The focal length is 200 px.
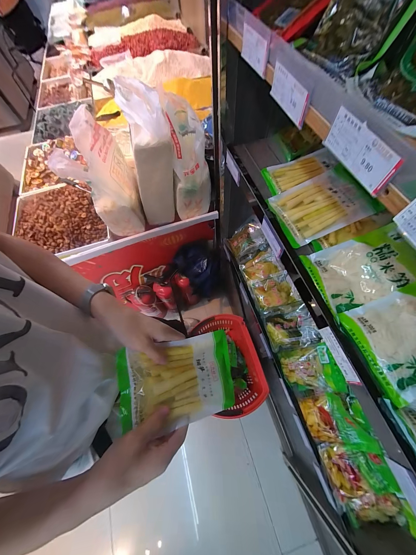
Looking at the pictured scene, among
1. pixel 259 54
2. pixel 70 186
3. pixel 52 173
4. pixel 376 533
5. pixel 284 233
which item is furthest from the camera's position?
pixel 52 173

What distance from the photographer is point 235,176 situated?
1.882 feet

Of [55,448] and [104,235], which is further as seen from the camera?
[104,235]

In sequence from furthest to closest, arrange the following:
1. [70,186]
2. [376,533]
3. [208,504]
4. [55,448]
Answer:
[208,504], [70,186], [376,533], [55,448]

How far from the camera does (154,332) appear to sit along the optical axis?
0.323 metres

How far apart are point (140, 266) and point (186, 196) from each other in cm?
47.4

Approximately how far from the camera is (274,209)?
1.553 ft

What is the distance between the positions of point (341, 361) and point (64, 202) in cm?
111.5

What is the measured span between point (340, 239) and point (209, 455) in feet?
6.469

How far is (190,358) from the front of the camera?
376mm

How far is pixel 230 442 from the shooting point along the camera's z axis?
5.336 ft

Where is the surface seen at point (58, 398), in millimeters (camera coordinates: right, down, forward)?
(-208, 168, 272)

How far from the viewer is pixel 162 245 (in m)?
0.943

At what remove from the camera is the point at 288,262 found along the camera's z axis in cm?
42.5

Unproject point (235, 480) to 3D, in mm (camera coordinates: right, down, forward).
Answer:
(194, 1444, 1393)

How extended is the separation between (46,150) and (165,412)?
1522 millimetres

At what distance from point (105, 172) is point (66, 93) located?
1.774 meters

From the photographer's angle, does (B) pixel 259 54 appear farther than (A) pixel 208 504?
No

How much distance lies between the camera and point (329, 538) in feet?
3.242

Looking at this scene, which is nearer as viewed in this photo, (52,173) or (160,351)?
(160,351)

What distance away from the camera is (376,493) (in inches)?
21.77

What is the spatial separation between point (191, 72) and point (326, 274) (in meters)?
1.652

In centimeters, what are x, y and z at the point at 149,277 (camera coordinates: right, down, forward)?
(-33.9, -0.1, 113.8)
